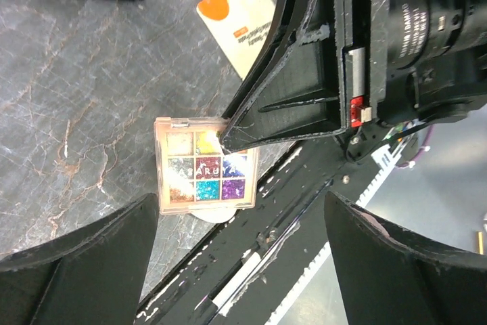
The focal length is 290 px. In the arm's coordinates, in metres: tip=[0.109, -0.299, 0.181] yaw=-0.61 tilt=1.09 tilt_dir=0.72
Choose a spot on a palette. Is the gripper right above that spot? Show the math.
Palette: at (207, 172)
Going straight down, the gripper lands at: (199, 203)
Offset right in the picture ≈ 0.001 m
Offset up in the picture ≈ 0.021 m
Picture right, in the arm's axes = (cos(yaw), sin(yaw)) = (cos(-0.61), sin(-0.61)) = (0.820, -0.573)
Picture up, in the arm's axes = (-sin(yaw), cos(yaw)) = (0.573, 0.820)
Move = offset right * picture right + offset up * picture up = 0.001 * (0.820, -0.573) + 0.021 * (0.573, 0.820) = (0.013, 0.017) m
New position = tip + move = (0.109, -0.299) + (0.013, 0.017) = (0.122, -0.282) m
Distance to move = sqrt(0.013^2 + 0.017^2) = 0.021 m
Lined up (within 0.02 m)? 0.021 >= 0.02, so no
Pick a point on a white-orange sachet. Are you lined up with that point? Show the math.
White-orange sachet: at (237, 27)
Going straight down, the gripper lands at: (199, 203)
Offset right in the picture ≈ 0.065 m
Offset up in the picture ≈ 0.209 m
Picture right, in the arm's axes = (cos(yaw), sin(yaw)) = (cos(-0.61), sin(-0.61)) = (0.820, -0.573)
Picture up, in the arm's axes = (-sin(yaw), cos(yaw)) = (0.573, 0.820)
Move = offset right * picture right + offset up * picture up = 0.065 * (0.820, -0.573) + 0.209 * (0.573, 0.820) = (0.173, 0.134) m
New position = tip + move = (0.109, -0.299) + (0.173, 0.134) = (0.282, -0.165) m
Distance to move = sqrt(0.173^2 + 0.134^2) = 0.219 m
Lined up (within 0.02 m)? 0.219 >= 0.02, so no
